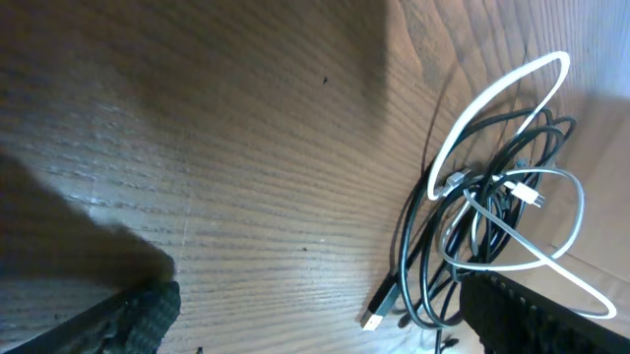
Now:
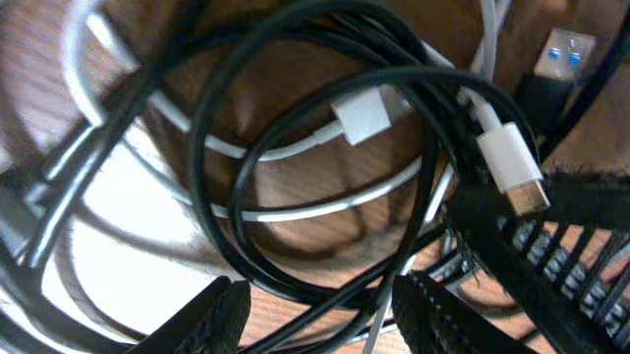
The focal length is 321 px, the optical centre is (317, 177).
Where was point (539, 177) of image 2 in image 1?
moved
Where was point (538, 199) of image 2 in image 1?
moved
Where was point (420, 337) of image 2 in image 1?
on the gripper
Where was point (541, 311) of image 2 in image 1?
on the gripper
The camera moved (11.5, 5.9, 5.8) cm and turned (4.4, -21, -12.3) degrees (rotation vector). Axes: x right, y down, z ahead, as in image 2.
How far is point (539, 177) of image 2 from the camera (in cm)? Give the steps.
In image 1: it moved, so can't triangulate
Estimated depth ~ 8.4 cm
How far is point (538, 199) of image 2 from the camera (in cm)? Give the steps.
In image 1: it moved, so can't triangulate
Estimated depth ~ 8.3 cm
